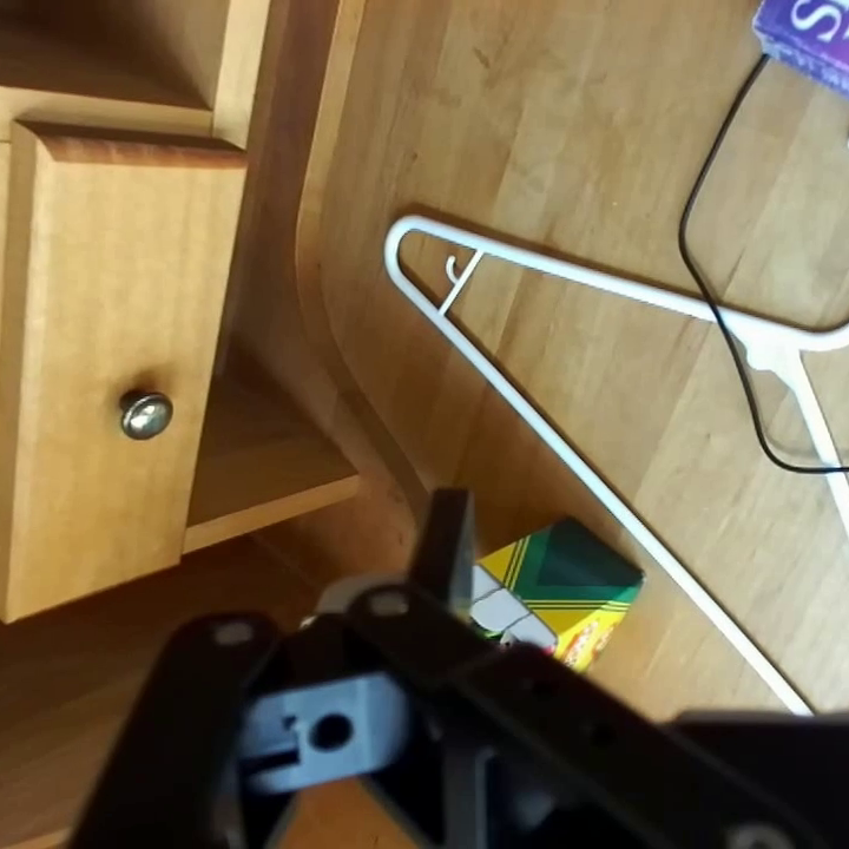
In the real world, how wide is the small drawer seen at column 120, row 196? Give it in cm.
Probably around 8.2 centimeters.
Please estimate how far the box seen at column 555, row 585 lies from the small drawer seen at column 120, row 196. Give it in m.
My estimate is 0.257 meters.
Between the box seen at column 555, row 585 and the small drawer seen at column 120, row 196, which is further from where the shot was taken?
The box, it's more distant.
